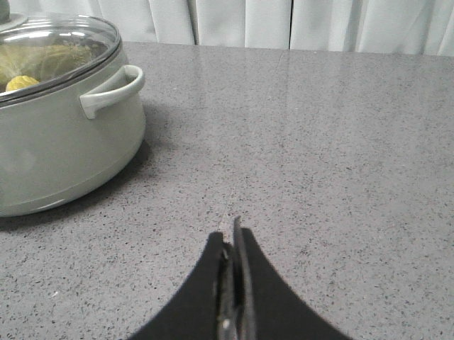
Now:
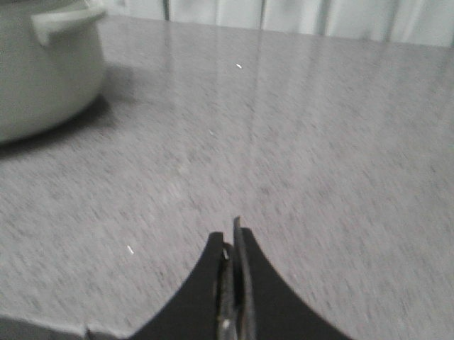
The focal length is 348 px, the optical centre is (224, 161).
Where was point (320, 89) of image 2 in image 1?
[352, 121]
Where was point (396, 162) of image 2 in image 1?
[433, 208]
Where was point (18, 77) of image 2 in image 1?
[71, 150]
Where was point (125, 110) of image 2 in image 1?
[165, 157]
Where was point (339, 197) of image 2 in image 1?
[376, 254]
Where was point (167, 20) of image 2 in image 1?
[196, 45]
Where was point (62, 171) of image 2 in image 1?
[113, 231]
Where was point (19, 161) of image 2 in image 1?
[75, 221]
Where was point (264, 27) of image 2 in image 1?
[292, 47]
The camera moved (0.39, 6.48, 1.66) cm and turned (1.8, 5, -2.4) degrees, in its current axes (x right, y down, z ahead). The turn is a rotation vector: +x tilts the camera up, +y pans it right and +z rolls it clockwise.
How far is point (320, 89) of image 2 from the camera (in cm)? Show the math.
In image 1: (352, 121)
Lens distortion: small
Corrected for the turn = (352, 121) rotated by (-1.8, -5, 2.4) degrees = (319, 138)
Parallax in y = 138 - 89 = 49 px
Pixels from centre = 138 - 161 = -23 px
Depth = (focal length * move down - pixels from centre * move ahead) / parallax = (348 * 6.48 - (-23) * 1.66) / 49 = (2255.04 - (-38.18)) / 49 = 2293.22 / 49 = 46.8 cm
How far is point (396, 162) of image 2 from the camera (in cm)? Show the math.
In image 1: (433, 208)
Lens distortion: small
Corrected for the turn = (433, 208) rotated by (-1.8, -5, 2.4) degrees = (392, 225)
Parallax in y = 225 - 162 = 63 px
Pixels from centre = 225 - 161 = 64 px
Depth = (focal length * move down - pixels from centre * move ahead) / parallax = (348 * 6.48 - 64 * 1.66) / 63 = (2255.04 - 106.24) / 63 = 2148.8 / 63 = 34.1 cm
